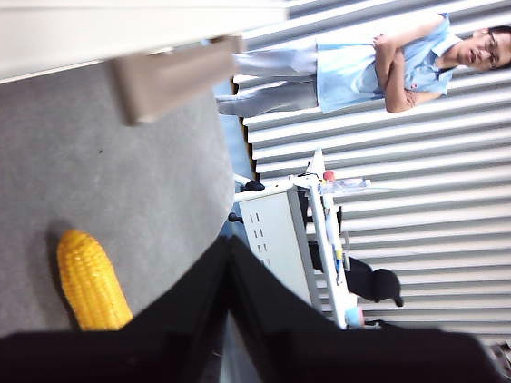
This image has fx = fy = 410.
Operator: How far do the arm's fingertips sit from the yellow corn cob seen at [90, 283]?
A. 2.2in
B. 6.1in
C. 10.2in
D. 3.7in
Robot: C
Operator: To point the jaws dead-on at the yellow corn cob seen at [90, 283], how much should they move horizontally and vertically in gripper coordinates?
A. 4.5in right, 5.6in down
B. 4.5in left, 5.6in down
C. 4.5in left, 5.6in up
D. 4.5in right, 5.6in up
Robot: B
